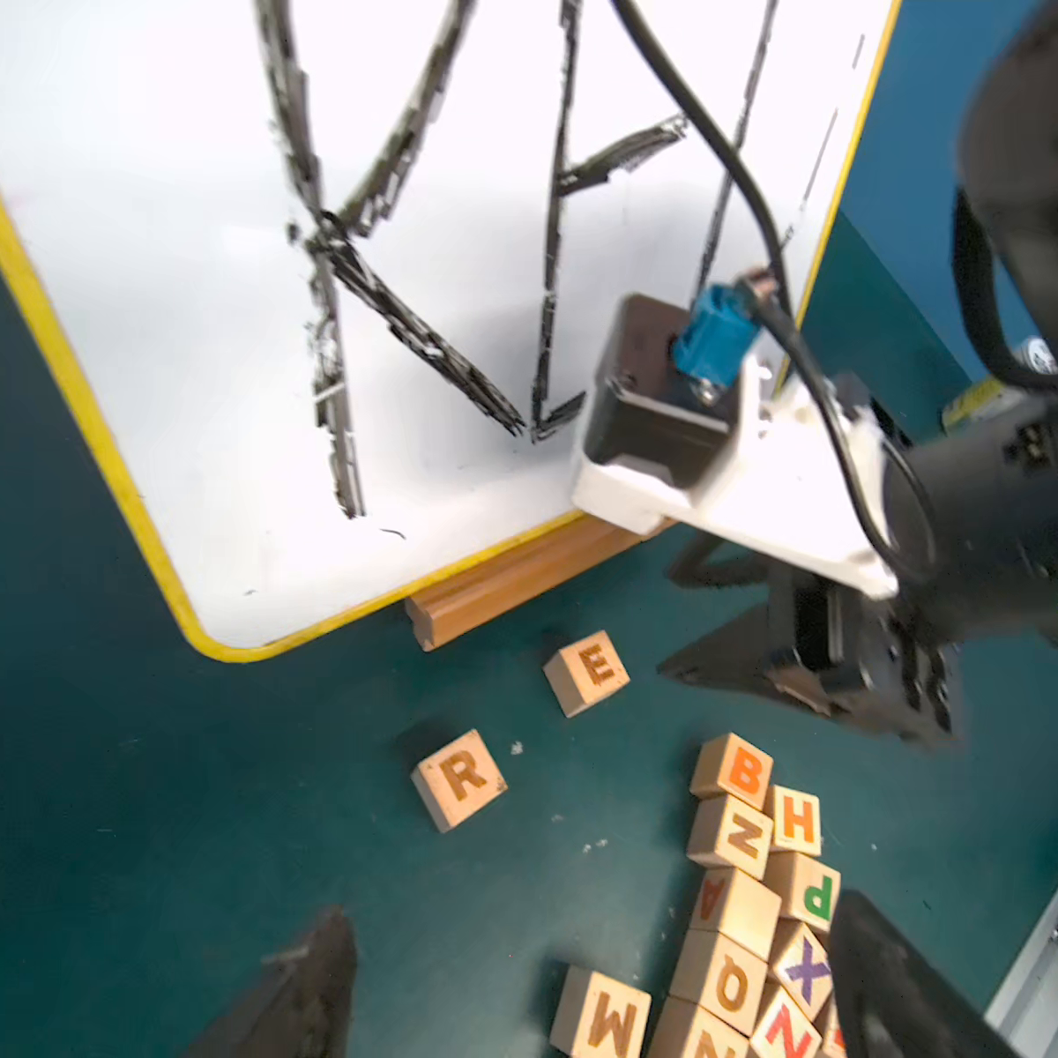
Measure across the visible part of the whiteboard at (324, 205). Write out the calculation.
Real size ≈ 18.8 cm
Endpoints: (41, 348), (633, 50)
Apparent size = sqrt((633 - 41)^2 + (348 - 50)^2) = 663 px
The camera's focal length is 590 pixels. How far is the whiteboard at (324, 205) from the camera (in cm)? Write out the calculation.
Depth = focal length * real size / apparent size = 590 * 18.8 / 663 = 16.7 cm
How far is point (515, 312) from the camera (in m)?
0.218
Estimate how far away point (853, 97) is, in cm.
26.9
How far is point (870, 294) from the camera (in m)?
0.601
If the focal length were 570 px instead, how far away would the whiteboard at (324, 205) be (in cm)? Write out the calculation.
Depth = focal length * real size / apparent size = 570 * 18.8 / 663 = 16.2 cm
